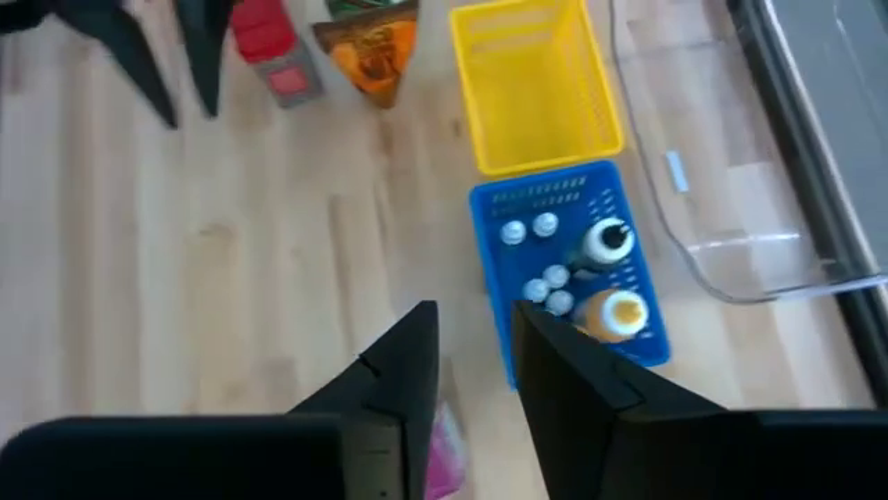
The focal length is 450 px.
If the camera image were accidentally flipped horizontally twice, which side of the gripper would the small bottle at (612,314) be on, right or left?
Right.
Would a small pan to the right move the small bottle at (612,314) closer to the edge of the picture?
No.
